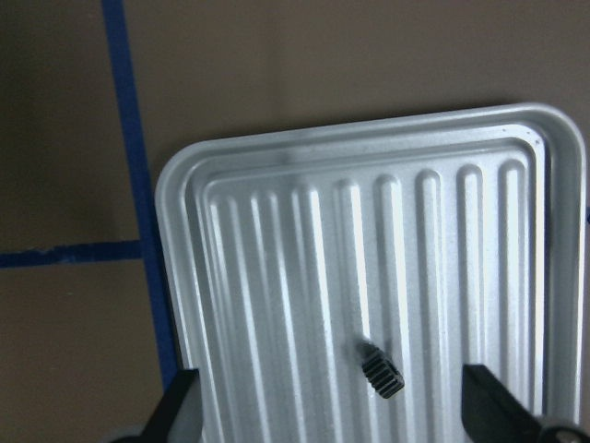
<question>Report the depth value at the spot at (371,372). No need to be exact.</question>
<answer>Close to 22 cm.</answer>
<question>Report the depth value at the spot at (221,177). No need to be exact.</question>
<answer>Close to 21 cm.</answer>
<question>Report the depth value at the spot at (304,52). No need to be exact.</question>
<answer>Close to 20 cm.</answer>
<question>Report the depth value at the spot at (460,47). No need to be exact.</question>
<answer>Close to 20 cm.</answer>
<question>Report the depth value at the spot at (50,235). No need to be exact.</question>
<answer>Close to 22 cm.</answer>
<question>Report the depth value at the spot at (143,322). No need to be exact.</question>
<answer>Close to 23 cm.</answer>
